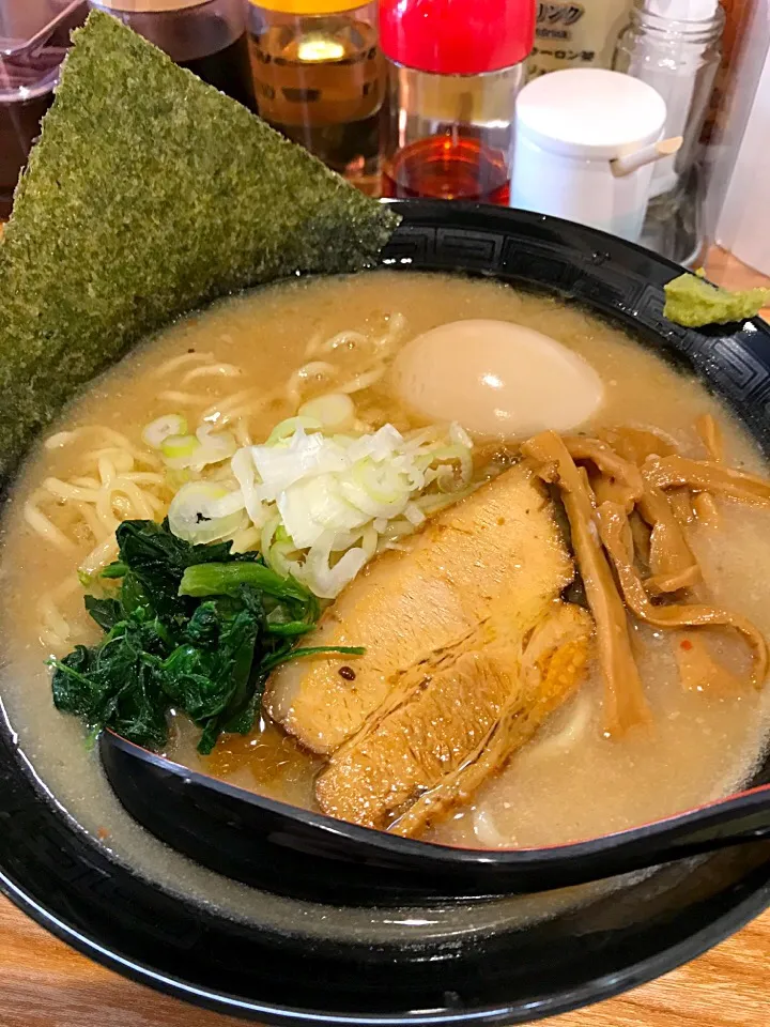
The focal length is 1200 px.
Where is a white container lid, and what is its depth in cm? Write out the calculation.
Pixel: (589, 112)
Edge pixels: (516, 109), (665, 116)
Size in the image = √((665 − 516)² + (116 − 109)²) = 149 px
True size ≈ 5.9 cm
Depth = focal length × true size ÷ size in the image = 1200 × 5.9 ÷ 149 = 47.5 cm
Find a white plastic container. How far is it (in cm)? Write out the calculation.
Pixel: (585, 148)
Edge pixels: (585, 223), (587, 69)
Size in the image = √((587 − 585)² + (223 − 69)²) = 154 px
True size ≈ 6.2 cm
Depth = focal length × true size ÷ size in the image = 1200 × 6.2 ÷ 154 = 48.3 cm
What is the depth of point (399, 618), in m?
0.40
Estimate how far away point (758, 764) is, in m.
0.37
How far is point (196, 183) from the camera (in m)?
0.46
